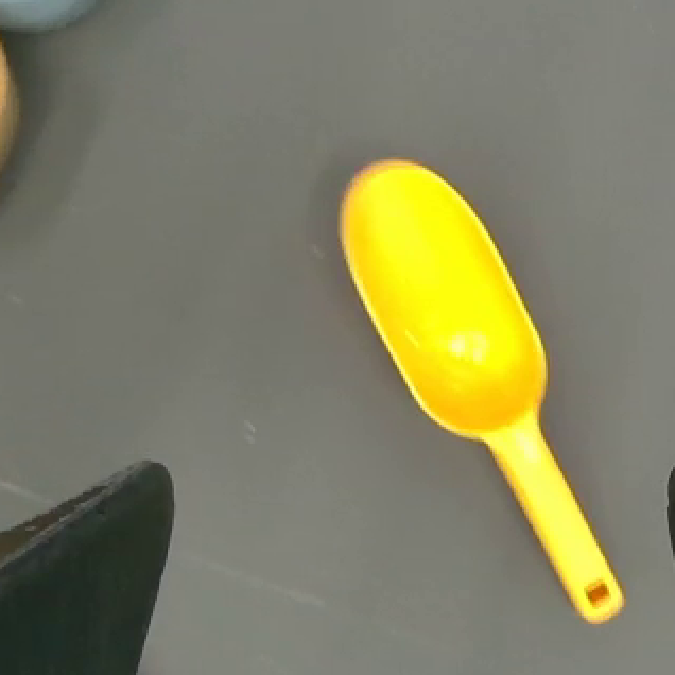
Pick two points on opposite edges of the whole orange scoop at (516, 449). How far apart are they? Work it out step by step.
True size ≈ 23.8 cm
Edges: (374, 163), (602, 621)
Apparent size = √((602 - 374)² + (621 - 163)²) = 512 px
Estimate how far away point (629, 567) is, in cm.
42.2
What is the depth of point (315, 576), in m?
0.374
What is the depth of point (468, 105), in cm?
39.9
